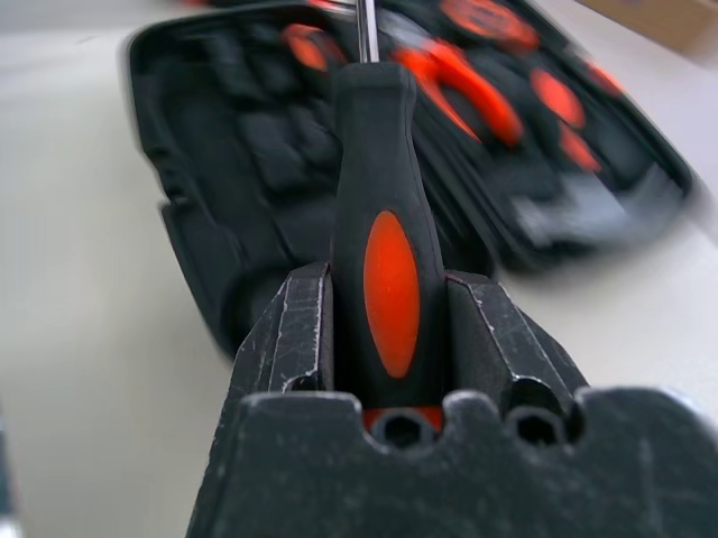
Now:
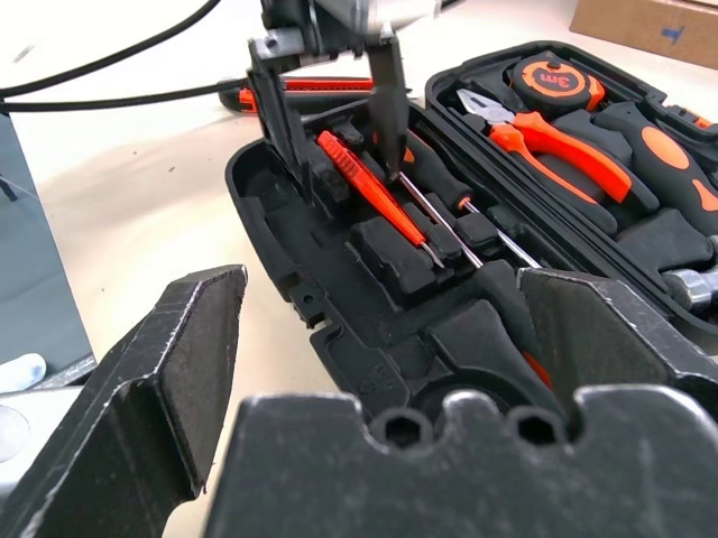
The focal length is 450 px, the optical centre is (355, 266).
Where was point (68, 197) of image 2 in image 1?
out of view
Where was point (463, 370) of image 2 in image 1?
[299, 260]
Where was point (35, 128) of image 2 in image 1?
out of view
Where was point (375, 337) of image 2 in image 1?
[232, 221]
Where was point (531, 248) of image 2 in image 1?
hidden
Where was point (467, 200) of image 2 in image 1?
hidden
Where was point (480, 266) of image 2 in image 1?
hidden
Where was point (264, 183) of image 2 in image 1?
[168, 66]
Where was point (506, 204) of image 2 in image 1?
hidden
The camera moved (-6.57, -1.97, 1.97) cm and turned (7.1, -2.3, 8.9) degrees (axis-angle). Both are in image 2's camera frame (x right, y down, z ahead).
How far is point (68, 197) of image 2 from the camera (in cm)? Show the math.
Match in image 1: out of view, so can't triangulate
Depth ≈ 29.3 cm
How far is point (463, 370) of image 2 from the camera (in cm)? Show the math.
Match in image 1: (299, 260)
Lens distortion: small
With the camera's turn undone = (299, 260) rotated by (-7.1, 2.3, -8.9) degrees = (321, 323)
Shift in x = 321 − 463 = -142 px
Pixels from centre = 321 − 355 = -34 px
Depth = (focal length × move right − pixels from centre × move ahead) ÷ shift = (450 × (-6.57) − (-34) × 1.97) ÷ (-142) = (-2956.5 − (-66.98)) ÷ (-142) = -2889.52 ÷ (-142) = 20.3 cm
